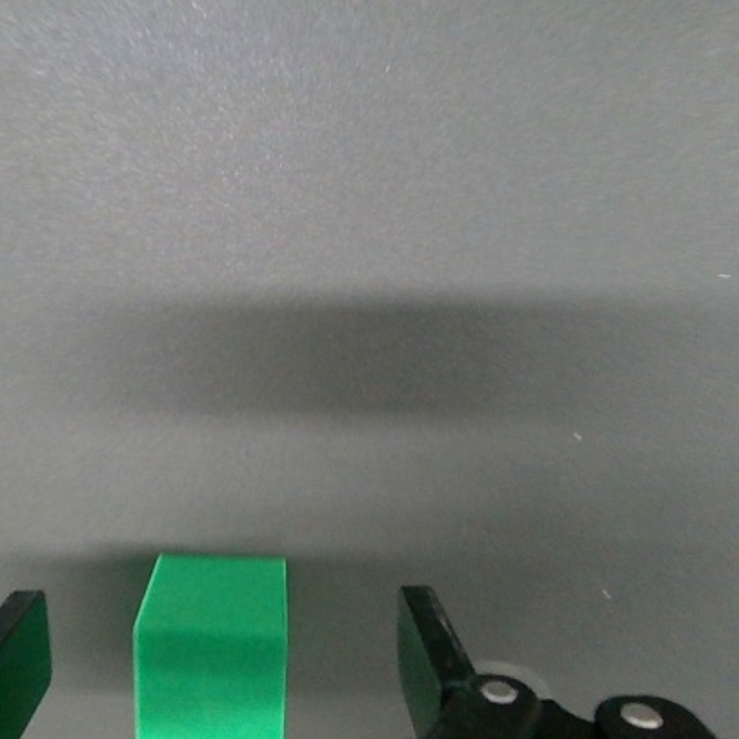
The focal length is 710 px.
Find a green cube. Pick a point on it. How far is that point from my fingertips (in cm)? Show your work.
Where the fingertips would meet: at (225, 644), depth ~ 16.4 cm
Green cube: at (213, 658), depth ~ 15.7 cm
Ahead = object depth - fingertip depth = 15.7 - 16.4 = -0.7 cm
Right of the fingertips ~ -0.2 cm
Down from the fingertips ~ 0.0 cm
Distance = sqrt(ahead**2 + right**2 + down**2) = sqrt((-0.7)**2 + (-0.2)**2 + 0.0**2) = 0.7 cm
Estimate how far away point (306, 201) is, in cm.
16.9
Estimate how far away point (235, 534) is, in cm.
18.8
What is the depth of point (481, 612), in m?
0.191
